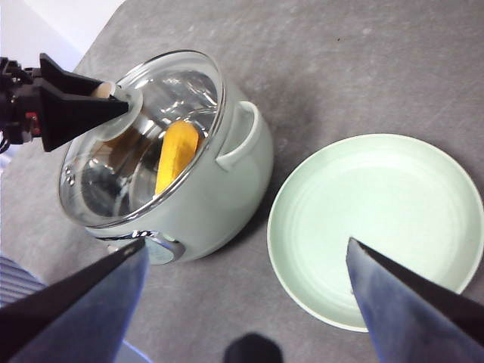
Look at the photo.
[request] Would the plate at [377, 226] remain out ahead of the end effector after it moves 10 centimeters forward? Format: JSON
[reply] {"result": true}
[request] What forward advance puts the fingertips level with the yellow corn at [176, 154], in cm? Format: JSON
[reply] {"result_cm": 30}
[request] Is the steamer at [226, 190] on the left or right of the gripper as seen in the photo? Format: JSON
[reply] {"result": "left"}
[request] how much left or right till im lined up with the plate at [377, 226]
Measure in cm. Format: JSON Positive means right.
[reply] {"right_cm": 13}
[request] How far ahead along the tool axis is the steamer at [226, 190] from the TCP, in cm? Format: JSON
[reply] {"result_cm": 21}
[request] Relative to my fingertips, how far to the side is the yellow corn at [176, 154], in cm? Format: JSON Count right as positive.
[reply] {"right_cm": -9}
